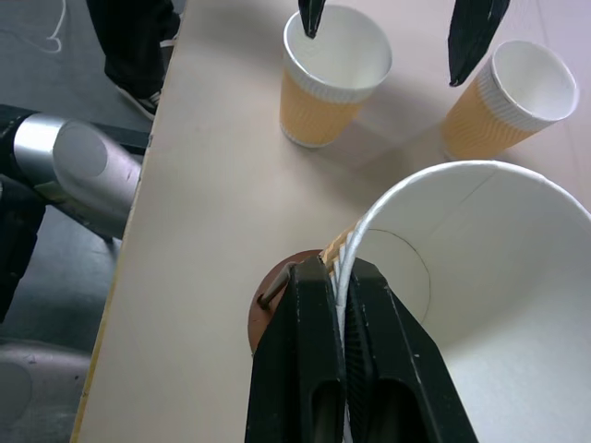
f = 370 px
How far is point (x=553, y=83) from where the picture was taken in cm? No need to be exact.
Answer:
28cm
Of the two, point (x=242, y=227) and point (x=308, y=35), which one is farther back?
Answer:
point (x=242, y=227)
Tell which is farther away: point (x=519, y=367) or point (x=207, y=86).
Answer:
point (x=207, y=86)
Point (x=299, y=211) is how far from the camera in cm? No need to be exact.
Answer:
28cm
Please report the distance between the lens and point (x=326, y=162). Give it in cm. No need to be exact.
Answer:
30cm
